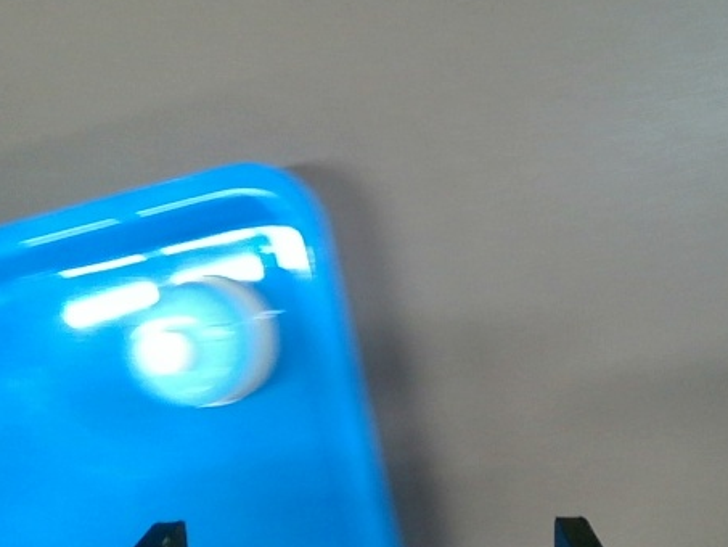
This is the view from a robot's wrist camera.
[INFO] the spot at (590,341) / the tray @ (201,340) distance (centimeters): 17.1
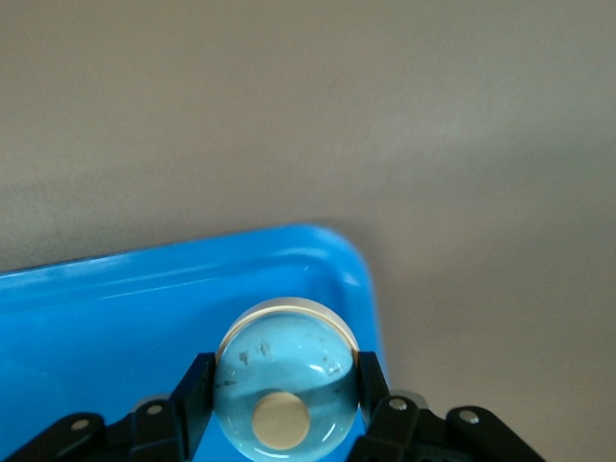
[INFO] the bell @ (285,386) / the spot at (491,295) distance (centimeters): 14.7
